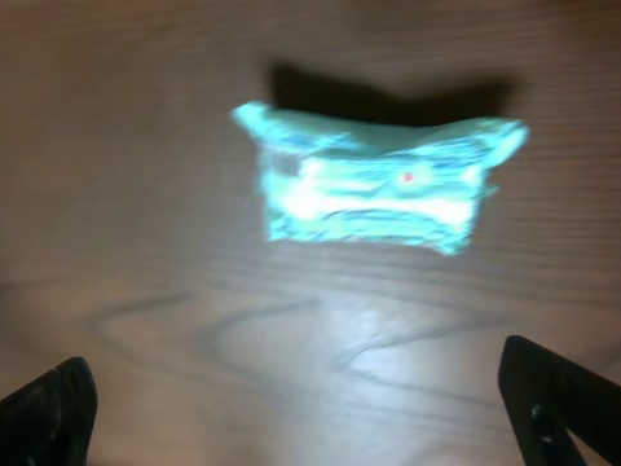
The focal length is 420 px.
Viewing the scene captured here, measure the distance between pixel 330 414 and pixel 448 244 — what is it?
0.525 feet

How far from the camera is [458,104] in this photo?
8.24 inches

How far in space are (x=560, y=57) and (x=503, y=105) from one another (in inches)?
1.16

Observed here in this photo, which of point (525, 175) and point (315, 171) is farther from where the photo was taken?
point (525, 175)

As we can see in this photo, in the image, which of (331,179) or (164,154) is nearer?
(331,179)

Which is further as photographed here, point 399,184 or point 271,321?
point 271,321

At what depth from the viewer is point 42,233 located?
28.8cm

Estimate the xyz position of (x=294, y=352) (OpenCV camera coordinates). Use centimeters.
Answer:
(-1.1, 8.1, 28.4)

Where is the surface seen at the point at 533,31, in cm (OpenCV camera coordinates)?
(10.0, -9.0, 19.3)

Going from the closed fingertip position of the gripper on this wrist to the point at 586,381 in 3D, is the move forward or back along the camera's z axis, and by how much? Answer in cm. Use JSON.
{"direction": "back", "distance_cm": 2.1}

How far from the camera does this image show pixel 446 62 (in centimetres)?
20.4

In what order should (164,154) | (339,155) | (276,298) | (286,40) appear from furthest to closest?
1. (276,298)
2. (164,154)
3. (286,40)
4. (339,155)

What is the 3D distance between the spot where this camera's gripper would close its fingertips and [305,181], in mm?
118

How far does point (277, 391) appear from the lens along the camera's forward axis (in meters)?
0.299

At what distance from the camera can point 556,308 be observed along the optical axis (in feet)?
0.782

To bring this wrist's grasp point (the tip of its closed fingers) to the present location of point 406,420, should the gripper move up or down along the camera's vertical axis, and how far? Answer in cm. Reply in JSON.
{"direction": "down", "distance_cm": 9.1}

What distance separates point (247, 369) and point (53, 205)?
17.7cm

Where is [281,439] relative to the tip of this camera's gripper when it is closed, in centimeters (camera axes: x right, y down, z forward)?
(-1.6, 12.2, 22.2)

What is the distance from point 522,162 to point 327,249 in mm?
111

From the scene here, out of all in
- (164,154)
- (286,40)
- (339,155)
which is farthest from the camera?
(164,154)

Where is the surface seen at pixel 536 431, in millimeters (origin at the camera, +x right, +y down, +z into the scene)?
(45, 40, 86)

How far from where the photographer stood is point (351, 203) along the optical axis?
20.2 centimetres

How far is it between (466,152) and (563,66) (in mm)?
64

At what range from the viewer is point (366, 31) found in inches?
8.06

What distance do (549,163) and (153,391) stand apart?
1.021 ft

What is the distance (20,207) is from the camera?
0.930 feet

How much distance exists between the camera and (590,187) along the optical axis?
213mm
